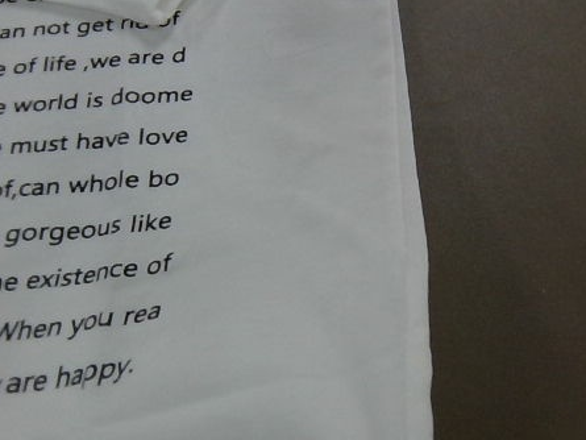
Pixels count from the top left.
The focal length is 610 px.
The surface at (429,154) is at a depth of 28.0 centimetres.
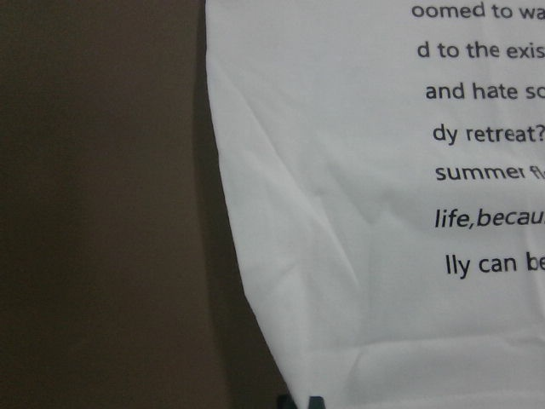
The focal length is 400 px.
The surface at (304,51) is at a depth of 19.9 centimetres.
